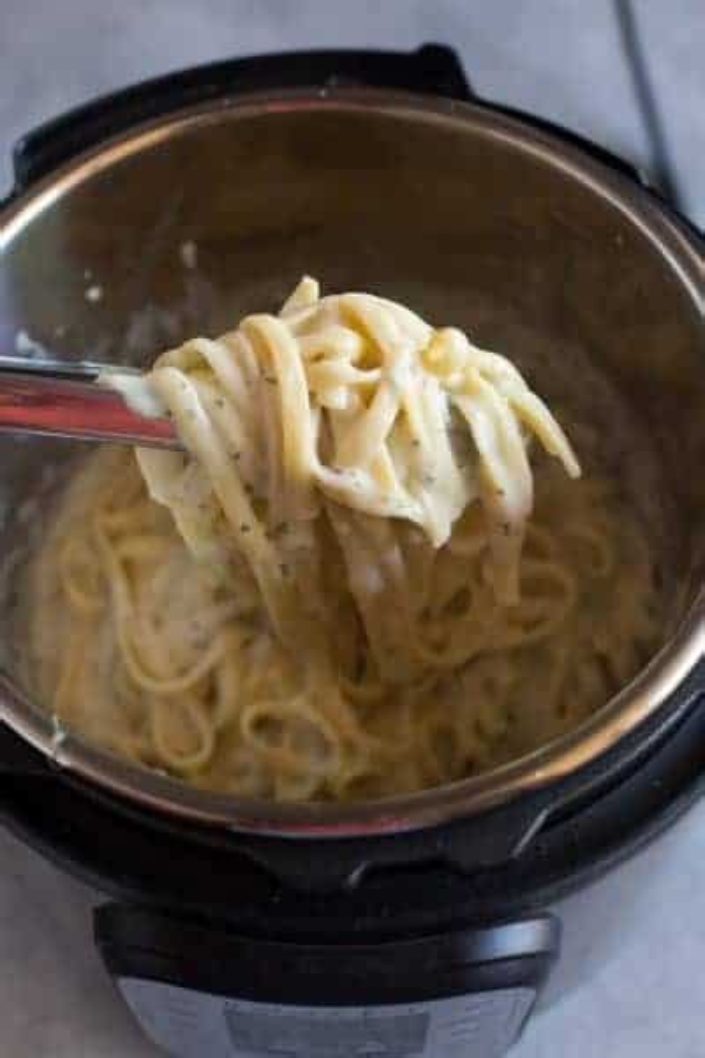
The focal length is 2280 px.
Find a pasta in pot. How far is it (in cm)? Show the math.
Position in the image: (337, 565)
Edges: (30, 591), (644, 538)
Size in pixels = sqrt((644 - 30)**2 + (591 - 538)**2) = 616 px
Real size ~ 21.5 cm
Distance = focal length * real size / size in pixels = 2280 * 21.5 / 616 = 79.6 cm
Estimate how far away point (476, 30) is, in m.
1.066
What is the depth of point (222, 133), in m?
0.818
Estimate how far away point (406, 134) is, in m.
0.819
